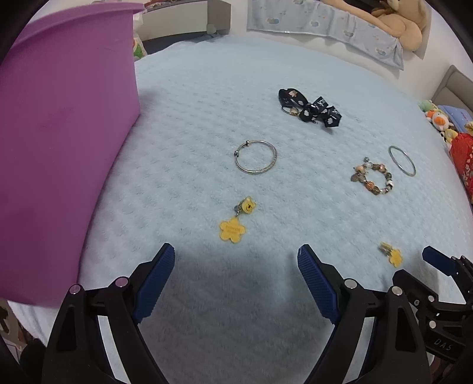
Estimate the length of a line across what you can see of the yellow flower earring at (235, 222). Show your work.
Physical span ≈ 4.1 cm
Endpoints: (224, 240), (251, 198)
Span in the image = √((251 − 224)² + (240 − 198)²) = 50 px
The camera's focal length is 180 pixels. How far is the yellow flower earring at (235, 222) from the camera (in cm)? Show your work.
Depth = focal length × physical span / span in the image = 180 × 4.1 / 50 = 14.8 cm
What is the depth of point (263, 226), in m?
0.146
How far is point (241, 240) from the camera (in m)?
0.138
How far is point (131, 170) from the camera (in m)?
0.173
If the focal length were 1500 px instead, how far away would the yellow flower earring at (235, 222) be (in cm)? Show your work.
Depth = focal length × physical span / span in the image = 1500 × 4.1 / 50 = 123.0 cm
